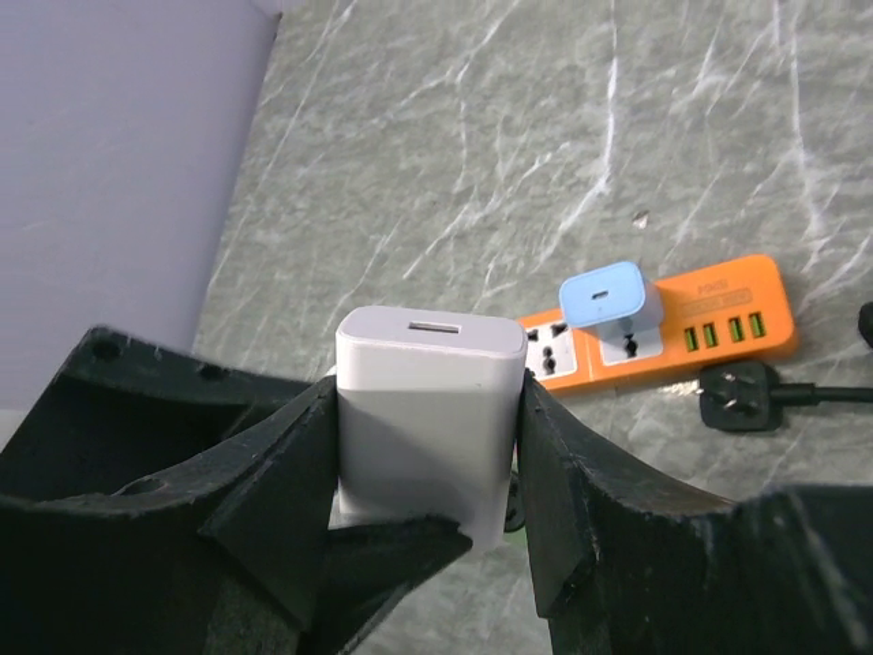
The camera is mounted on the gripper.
- If the camera fired its flash, would the charger @ 428,381 catch more of that light than the light-blue plug @ 610,299?
- yes
- Which object has less sideways clearance from the picture's left border, the charger @ 428,381 or the orange power strip @ 726,310?
- the charger
- To wedge a folded napkin into the gap between the charger @ 428,381 and the orange power strip @ 726,310, which side of the orange power strip @ 726,310 should it go against, from the camera's view: right or left?
- left
